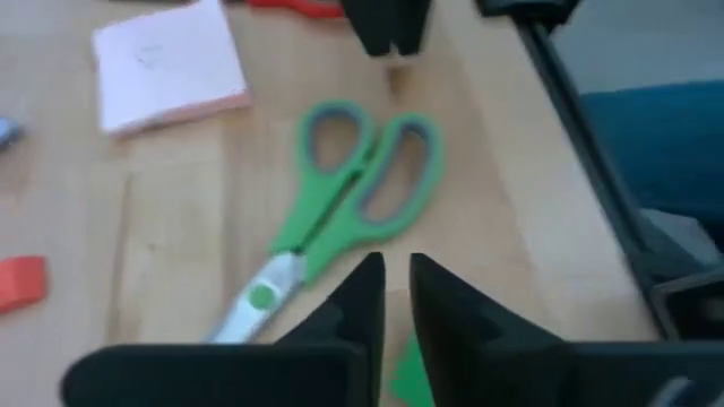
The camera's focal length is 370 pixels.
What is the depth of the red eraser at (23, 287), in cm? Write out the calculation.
Actual span ≈ 2.1 cm
Opposite edges: (23, 257), (23, 305)
Span in pixels = 305 - 257 = 48 px
Depth = focal length · actual span / span in pixels = 370 · 2.1 / 48 = 16.2 cm
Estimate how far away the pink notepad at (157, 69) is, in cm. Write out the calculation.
Actual span ≈ 7.6 cm
Opposite edges: (99, 85), (236, 49)
Span in pixels = √((236 - 99)² + (85 - 49)²) = 142 px
Depth = focal length · actual span / span in pixels = 370 · 7.6 / 142 = 19.8 cm
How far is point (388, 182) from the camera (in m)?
0.182
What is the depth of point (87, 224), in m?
0.169
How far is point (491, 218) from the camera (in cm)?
17.6
